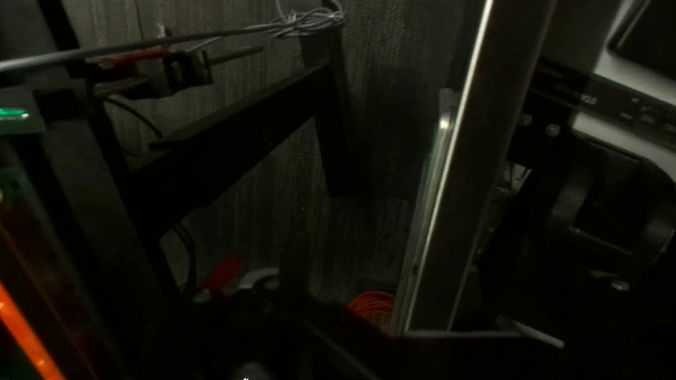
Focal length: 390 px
(1) What is the depth value of the point at (272, 178)? In inches, please.
Solution: 46.6in.
(2) Of the point at (368, 77) and the point at (626, 142), which lies nearer to the camera?
Solution: The point at (626, 142) is closer.
(3) I'd like the distance from the camera to the point at (270, 280). In inches, please.
Solution: 4.6in, roughly.
